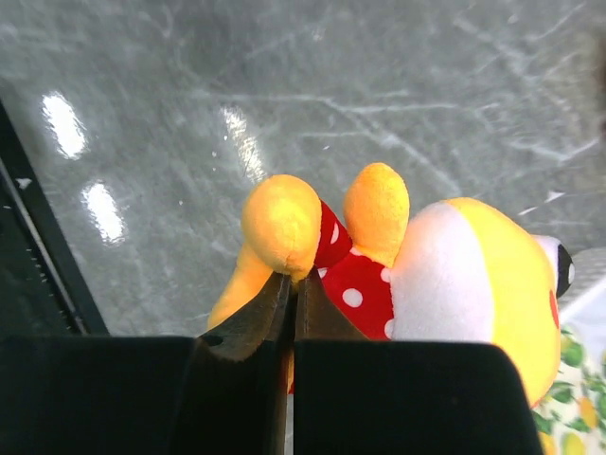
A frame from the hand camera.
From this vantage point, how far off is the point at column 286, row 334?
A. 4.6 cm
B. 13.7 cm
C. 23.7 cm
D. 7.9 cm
D.

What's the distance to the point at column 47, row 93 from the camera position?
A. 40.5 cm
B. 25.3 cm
B.

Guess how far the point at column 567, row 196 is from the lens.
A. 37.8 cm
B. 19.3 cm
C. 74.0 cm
A.

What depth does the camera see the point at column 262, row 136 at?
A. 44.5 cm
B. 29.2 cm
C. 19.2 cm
B.

